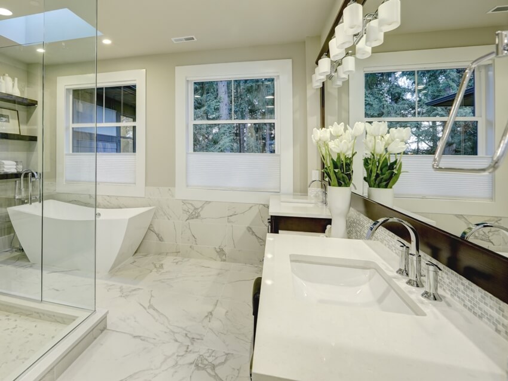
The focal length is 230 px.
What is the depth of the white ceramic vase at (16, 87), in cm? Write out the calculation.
Edge pixels: (14, 77), (18, 96)
Real size ≈ 20.7 cm
Size in the image = √((18 − 14)² + (96 − 77)²) = 19 px
Depth = focal length × real size / size in the image = 230 × 20.7 / 19 = 250.6 cm
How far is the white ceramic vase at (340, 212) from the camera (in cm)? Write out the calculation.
Edge pixels: (339, 186), (336, 237)
Real size ≈ 32.0 cm
Size in the image = √((339 − 336)² + (237 − 186)²) = 51 px
Depth = focal length × real size / size in the image = 230 × 32.0 / 51 = 144.3 cm
